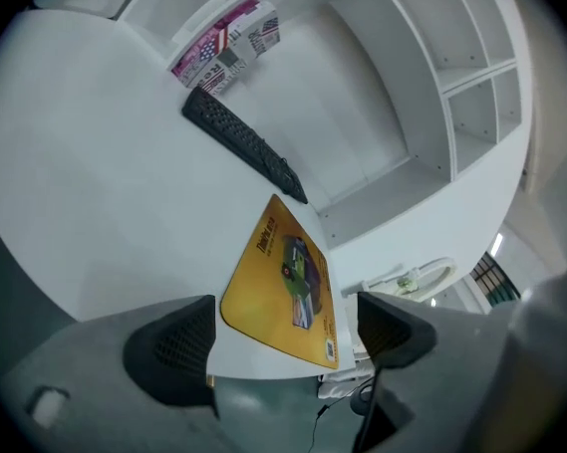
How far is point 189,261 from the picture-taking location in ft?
0.358

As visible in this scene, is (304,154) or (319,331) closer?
(319,331)

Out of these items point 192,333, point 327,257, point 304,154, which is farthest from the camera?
point 304,154

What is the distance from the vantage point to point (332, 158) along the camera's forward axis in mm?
558

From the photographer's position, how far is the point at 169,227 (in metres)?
0.107

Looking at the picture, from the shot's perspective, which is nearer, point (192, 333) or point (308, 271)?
point (192, 333)

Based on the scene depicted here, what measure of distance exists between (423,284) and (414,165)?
1.347 metres

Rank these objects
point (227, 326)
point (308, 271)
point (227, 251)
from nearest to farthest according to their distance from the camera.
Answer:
point (227, 326) → point (227, 251) → point (308, 271)

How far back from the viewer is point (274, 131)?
19.62 inches

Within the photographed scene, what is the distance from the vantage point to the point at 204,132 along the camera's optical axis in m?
0.215

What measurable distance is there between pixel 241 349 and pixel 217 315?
3.5 cm

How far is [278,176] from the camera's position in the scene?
0.374 meters

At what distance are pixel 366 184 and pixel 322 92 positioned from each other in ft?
1.390

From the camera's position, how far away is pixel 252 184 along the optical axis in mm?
274

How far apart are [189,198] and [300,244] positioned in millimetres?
233

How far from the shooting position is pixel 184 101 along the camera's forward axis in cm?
19.8

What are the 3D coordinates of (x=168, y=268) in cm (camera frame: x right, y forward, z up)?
(-8.2, 9.1, -3.0)

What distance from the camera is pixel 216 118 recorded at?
233mm

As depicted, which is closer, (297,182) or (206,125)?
(206,125)

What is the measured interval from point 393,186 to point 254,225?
57.9 centimetres

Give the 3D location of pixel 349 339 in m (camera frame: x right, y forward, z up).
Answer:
(0.161, 0.302, -0.280)

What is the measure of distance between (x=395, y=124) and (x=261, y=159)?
57.3cm

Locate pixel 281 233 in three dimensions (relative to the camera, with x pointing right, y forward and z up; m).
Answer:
(-0.004, 0.270, -0.013)
